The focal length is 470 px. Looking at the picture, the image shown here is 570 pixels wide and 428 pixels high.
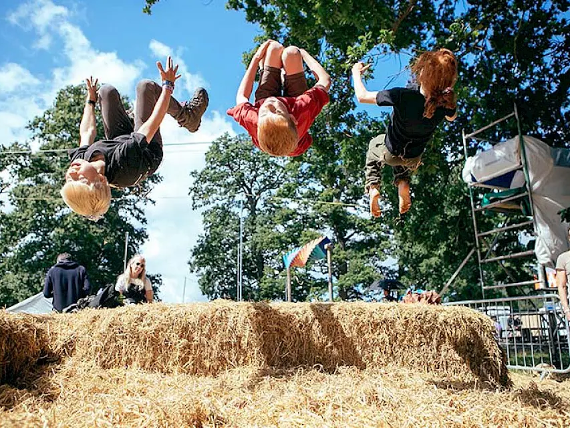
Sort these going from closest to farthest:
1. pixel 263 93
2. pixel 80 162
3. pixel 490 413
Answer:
pixel 490 413 → pixel 80 162 → pixel 263 93

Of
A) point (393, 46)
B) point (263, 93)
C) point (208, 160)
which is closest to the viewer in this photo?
point (263, 93)

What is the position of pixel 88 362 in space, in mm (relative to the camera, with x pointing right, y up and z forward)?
(-1622, -1222, 3894)

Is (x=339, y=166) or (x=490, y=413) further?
(x=339, y=166)

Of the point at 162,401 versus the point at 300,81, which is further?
the point at 300,81

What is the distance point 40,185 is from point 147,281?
18.0 meters

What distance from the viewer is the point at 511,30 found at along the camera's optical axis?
835 centimetres

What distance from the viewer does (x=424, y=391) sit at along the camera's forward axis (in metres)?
3.04

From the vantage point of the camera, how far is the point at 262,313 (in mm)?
4385

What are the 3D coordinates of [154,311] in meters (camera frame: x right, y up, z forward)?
(-1.17, -0.88, 4.21)

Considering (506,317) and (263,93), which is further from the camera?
(506,317)

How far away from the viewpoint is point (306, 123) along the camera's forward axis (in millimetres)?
3825

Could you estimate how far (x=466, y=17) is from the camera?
783 centimetres

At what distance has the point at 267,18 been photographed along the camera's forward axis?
9.10m

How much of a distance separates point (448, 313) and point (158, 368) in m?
3.00

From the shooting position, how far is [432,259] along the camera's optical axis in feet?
65.6

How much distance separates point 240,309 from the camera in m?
4.36

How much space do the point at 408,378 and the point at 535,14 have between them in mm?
6644

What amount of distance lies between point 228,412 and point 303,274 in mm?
23147

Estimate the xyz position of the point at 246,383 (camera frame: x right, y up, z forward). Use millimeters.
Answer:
(-285, -1269, 3524)

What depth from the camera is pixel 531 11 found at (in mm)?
7784

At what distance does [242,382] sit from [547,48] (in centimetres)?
735

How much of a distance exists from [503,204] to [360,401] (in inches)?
263
